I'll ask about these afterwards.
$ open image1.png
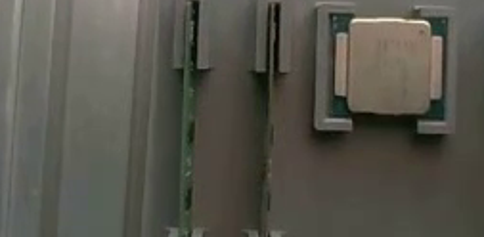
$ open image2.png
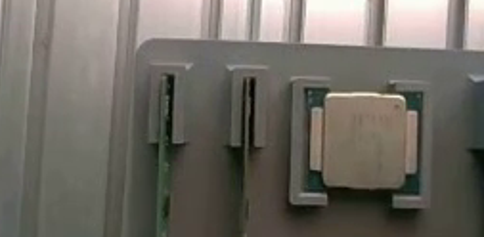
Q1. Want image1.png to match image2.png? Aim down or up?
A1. up

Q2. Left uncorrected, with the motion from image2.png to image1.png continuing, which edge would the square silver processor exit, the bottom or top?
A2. top

